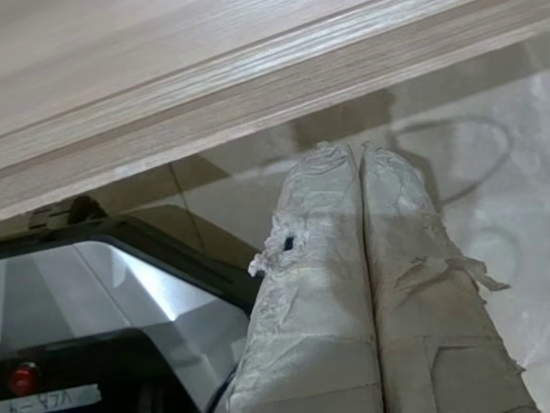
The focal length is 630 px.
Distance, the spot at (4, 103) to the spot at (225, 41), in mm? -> Roughly 188 millimetres
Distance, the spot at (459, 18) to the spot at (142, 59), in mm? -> Roughly 275 millimetres
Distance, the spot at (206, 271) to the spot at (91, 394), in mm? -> Roughly 165 millimetres
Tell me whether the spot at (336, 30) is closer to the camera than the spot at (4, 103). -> Yes
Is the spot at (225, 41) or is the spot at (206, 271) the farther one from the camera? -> The spot at (206, 271)
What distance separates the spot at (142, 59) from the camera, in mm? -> Roughly 502 millimetres
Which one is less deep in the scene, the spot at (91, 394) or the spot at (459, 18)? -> The spot at (459, 18)
